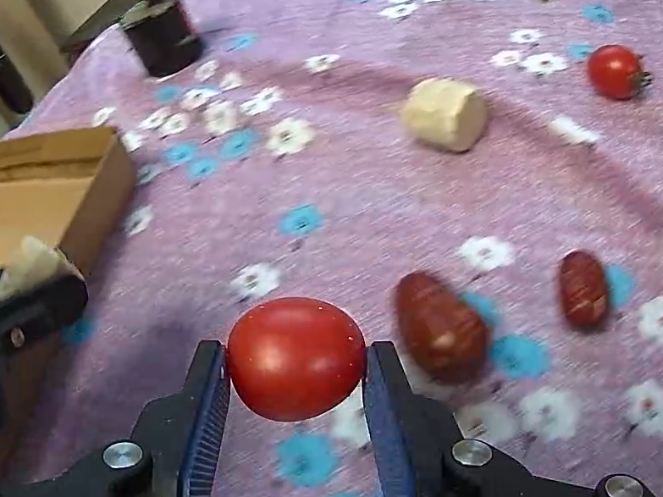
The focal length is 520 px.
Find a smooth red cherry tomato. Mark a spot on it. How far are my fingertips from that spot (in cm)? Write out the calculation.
Where the fingertips would meet: at (297, 365), depth ≈ 12.9 cm
Smooth red cherry tomato: at (295, 355), depth ≈ 10.8 cm
Forward = object depth − fingertip depth = 10.8 − 12.9 = -2.1 cm
Right of the fingertips ≈ -0.1 cm
Down from the fingertips ≈ -0.8 cm
Distance = √(forward² + right² + down²) = √((-2.1)² + (-0.1)² + (-0.8)²) = 2.2 cm
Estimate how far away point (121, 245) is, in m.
0.29
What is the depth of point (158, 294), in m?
0.25
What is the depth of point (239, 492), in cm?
17.3
